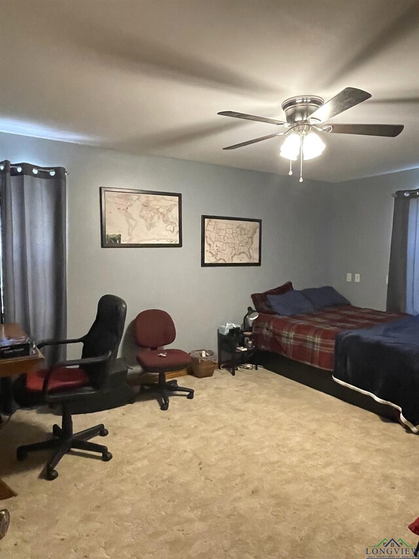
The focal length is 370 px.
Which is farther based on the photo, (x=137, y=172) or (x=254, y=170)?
(x=254, y=170)

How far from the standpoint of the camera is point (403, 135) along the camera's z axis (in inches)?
121

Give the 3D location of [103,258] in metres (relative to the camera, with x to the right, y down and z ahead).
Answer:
(-1.02, -0.20, 3.61)

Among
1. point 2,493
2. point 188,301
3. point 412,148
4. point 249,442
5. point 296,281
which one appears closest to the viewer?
point 2,493

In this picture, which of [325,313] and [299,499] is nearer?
[299,499]

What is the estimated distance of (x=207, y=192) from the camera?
166 inches

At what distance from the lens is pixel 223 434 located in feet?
9.11

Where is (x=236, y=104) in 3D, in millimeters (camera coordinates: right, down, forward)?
(178, -1142, 2443)

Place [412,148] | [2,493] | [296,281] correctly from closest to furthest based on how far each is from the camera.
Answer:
[2,493]
[412,148]
[296,281]

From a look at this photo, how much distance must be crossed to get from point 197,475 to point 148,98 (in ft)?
7.73

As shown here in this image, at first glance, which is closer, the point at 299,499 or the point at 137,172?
the point at 299,499

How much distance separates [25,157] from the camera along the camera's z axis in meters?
3.18

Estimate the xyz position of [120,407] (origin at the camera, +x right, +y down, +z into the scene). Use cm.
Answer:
(-77, 111, 326)

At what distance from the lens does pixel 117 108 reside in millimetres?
2518

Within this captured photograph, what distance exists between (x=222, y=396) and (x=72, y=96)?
8.85 ft

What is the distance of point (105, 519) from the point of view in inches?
75.5

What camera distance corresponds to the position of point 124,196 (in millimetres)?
3674

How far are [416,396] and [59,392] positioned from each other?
2483 millimetres

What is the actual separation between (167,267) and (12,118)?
1914 mm

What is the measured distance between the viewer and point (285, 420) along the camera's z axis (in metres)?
3.00

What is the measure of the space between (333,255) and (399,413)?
2871mm

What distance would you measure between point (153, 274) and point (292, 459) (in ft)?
7.27

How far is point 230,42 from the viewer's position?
1729 millimetres
